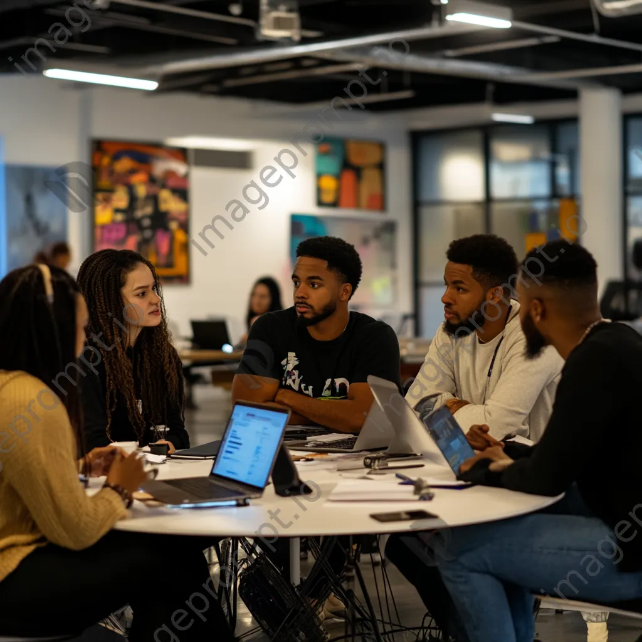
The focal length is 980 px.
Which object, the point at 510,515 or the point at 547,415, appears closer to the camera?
the point at 510,515

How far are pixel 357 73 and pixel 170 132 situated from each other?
230 cm

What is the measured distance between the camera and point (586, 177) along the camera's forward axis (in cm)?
1109

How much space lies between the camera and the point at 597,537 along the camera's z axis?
7.43 ft

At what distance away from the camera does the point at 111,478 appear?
2287 millimetres

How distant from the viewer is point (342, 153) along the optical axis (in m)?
13.0

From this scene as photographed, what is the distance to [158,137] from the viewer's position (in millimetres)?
11375

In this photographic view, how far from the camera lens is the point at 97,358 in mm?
3289

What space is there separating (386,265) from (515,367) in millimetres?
10371

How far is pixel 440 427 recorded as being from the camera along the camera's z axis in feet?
8.71

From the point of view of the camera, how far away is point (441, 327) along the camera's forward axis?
3.57 meters

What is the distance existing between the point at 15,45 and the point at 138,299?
691 centimetres

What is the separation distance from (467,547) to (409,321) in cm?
1128

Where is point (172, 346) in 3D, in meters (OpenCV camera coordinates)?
(-0.53, 0.09, 3.50)

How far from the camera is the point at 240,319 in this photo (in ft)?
39.0

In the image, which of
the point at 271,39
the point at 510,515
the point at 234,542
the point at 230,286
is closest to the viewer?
the point at 510,515

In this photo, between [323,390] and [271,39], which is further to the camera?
[271,39]

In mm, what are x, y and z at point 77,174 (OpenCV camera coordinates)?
(-2653, -1594, 10625)

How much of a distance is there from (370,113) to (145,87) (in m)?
5.14

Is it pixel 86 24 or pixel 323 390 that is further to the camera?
pixel 86 24

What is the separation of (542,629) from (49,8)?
700 centimetres

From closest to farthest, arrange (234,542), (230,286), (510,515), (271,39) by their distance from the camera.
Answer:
1. (510,515)
2. (234,542)
3. (271,39)
4. (230,286)

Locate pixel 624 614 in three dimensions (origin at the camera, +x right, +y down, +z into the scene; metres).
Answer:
(0.74, 0.72, 2.38)
